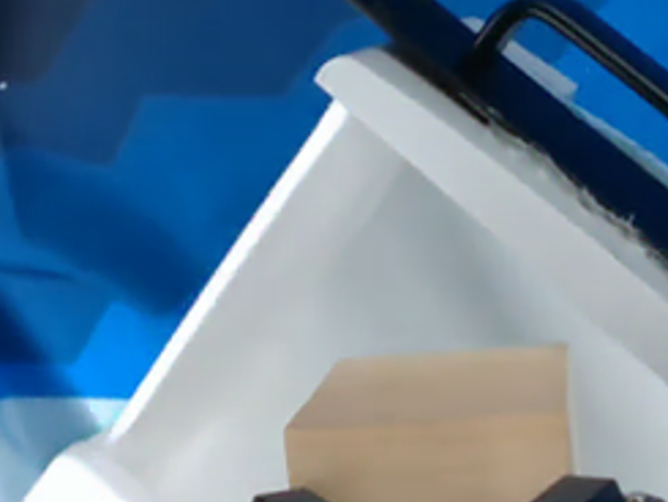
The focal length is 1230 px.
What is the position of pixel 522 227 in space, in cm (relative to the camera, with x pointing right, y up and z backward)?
(4.3, 0.5, -28.1)

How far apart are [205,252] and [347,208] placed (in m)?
0.196

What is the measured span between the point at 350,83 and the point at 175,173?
274 millimetres

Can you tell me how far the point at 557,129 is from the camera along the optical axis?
12.03 inches

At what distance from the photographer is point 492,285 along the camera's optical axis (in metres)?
0.421

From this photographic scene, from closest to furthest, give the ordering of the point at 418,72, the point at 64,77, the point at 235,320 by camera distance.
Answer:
the point at 418,72 < the point at 235,320 < the point at 64,77

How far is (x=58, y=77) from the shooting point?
568mm

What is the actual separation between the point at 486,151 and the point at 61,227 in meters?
0.337

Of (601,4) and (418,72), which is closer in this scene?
(418,72)

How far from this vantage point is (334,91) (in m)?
0.295

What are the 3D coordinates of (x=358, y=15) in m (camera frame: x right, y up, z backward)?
(0.010, 0.095, -0.493)

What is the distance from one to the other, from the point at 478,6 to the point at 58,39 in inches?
7.93

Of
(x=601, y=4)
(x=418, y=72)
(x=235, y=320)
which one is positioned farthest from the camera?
(x=601, y=4)

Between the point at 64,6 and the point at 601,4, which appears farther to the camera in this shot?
the point at 64,6

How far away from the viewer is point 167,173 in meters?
0.558

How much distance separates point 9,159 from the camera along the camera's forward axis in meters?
0.582

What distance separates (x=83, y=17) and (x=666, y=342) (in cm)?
35.7

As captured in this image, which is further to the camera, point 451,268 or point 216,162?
point 216,162

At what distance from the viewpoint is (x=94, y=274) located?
57.8 centimetres

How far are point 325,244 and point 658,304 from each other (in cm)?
13.8

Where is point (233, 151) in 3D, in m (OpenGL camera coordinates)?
(-0.044, 0.043, -0.539)

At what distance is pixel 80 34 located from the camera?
556 mm

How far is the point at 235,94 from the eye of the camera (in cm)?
53.0
